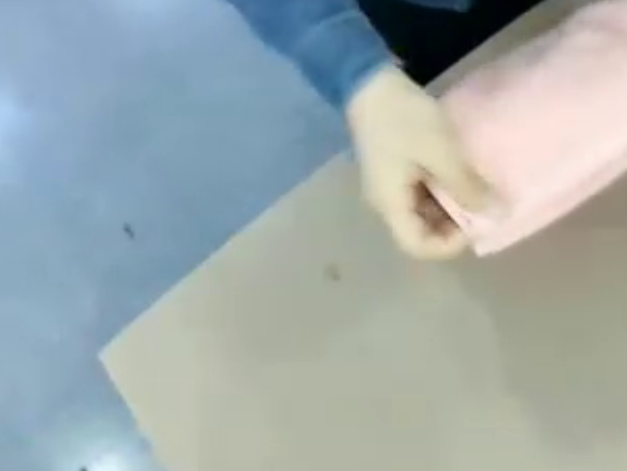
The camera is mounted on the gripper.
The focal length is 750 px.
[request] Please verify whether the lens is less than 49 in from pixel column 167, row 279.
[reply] no
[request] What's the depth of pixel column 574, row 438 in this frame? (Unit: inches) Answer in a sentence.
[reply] Seen from the camera, pixel column 574, row 438 lies at a depth of 25.0 in.
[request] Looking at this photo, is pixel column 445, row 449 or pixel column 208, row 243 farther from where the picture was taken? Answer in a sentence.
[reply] Between pixel column 445, row 449 and pixel column 208, row 243, the more distant from the lens is pixel column 208, row 243.
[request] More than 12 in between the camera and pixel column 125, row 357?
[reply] yes
